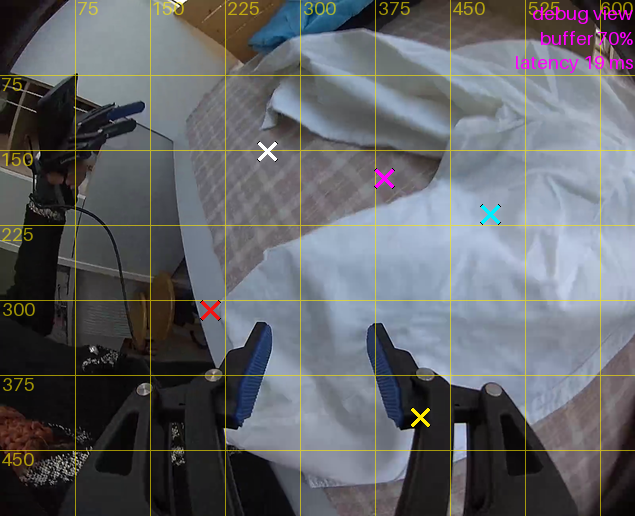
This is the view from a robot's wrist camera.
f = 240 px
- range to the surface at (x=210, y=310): 28.7cm.
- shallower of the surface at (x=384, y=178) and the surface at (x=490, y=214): The surface at (x=490, y=214).
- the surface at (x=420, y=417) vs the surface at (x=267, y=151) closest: The surface at (x=420, y=417).
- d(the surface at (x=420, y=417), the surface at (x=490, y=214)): 13.0cm.
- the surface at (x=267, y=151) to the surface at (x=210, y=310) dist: 21.9cm.
